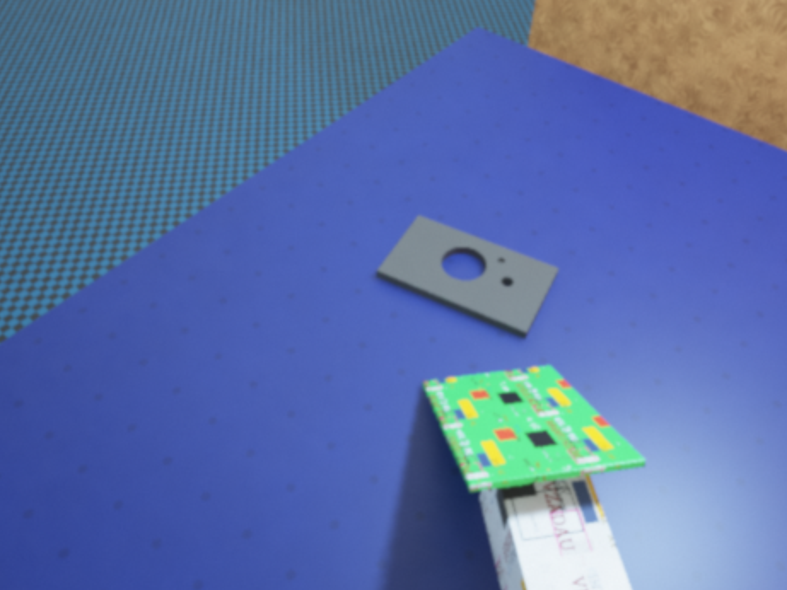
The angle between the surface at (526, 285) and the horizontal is 0°.
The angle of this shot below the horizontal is 50°.
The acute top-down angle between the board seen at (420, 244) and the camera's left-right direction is 28°.
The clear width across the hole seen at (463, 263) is 3.7cm.
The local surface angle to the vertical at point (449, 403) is 54°.
